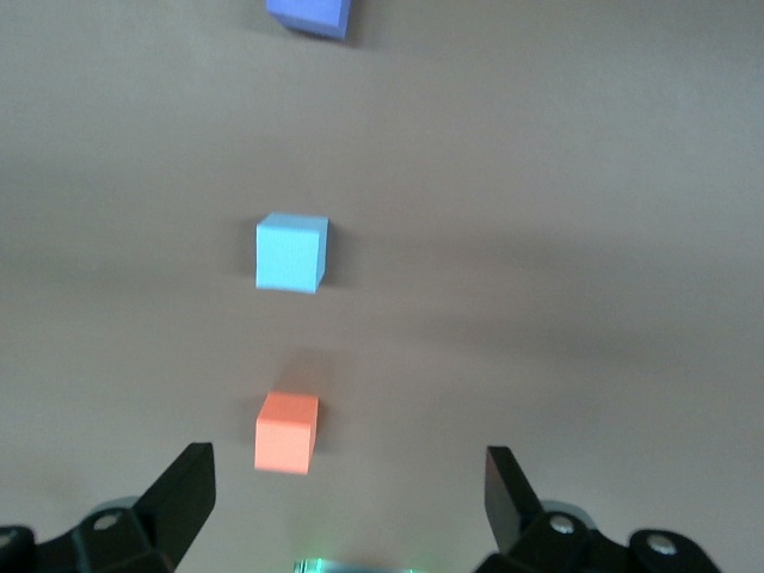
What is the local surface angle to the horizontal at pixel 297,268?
3 deg
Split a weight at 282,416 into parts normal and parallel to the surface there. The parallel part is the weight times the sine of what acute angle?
89 deg
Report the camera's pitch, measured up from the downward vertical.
19 deg
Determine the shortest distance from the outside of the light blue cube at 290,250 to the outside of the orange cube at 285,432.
6.1 inches
